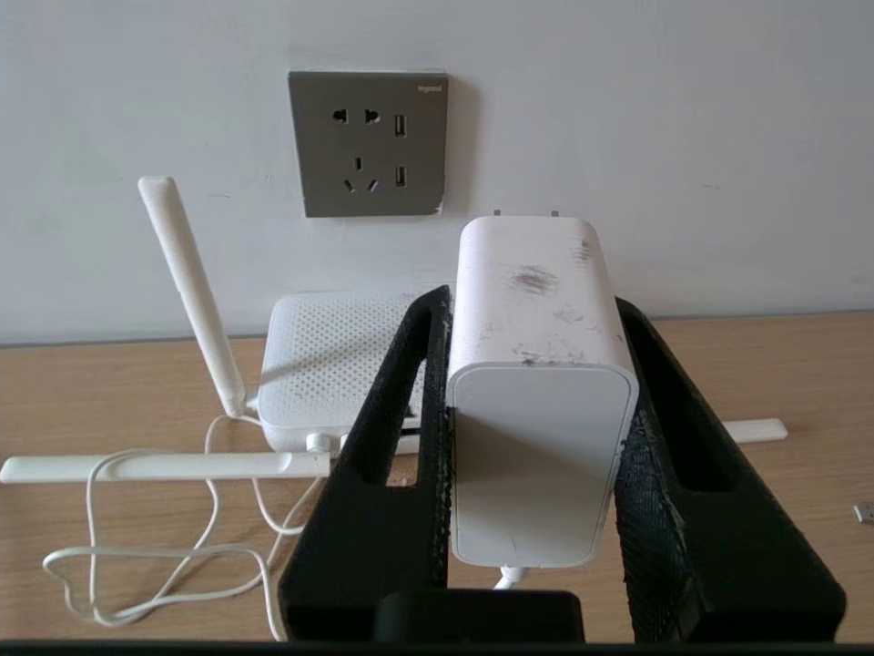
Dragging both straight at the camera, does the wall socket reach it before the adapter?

no

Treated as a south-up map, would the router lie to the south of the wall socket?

no

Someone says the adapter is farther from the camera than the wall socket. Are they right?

no

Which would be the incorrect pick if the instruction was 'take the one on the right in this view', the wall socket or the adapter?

the wall socket

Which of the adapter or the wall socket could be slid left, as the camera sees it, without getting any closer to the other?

the wall socket

